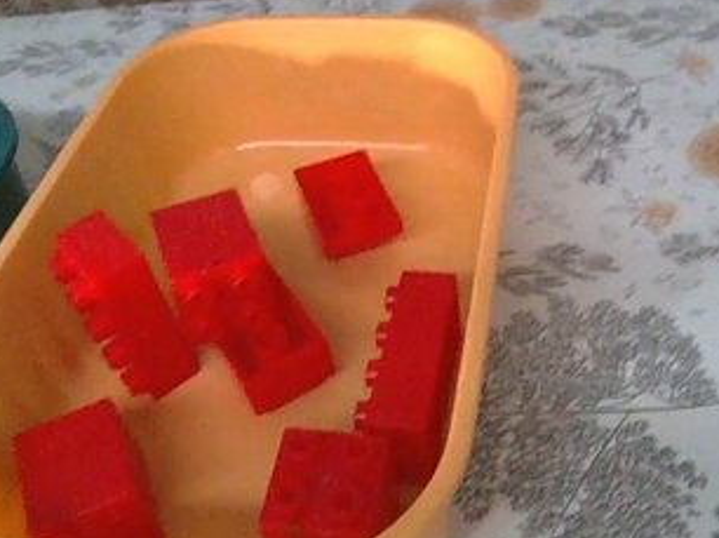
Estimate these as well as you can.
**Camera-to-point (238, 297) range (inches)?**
I'd say 12.0 in.

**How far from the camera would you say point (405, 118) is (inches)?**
15.7 in or so.

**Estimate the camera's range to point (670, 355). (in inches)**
About 12.7 in.

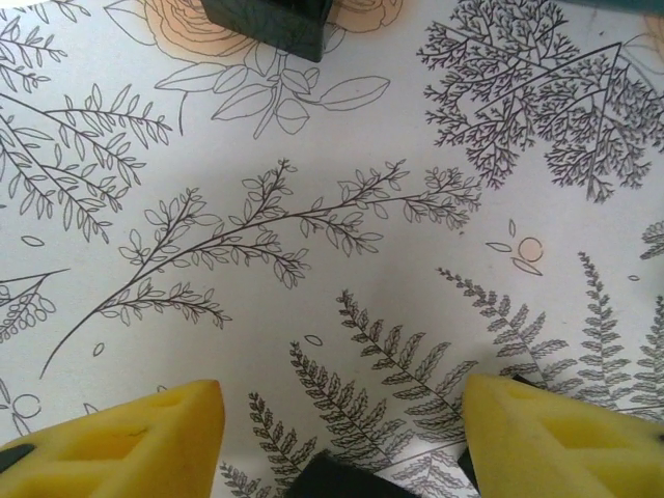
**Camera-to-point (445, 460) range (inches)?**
I'd say 4.6 in.

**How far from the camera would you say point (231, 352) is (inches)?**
4.4 in or so.

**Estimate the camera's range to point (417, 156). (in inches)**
About 4.5 in.

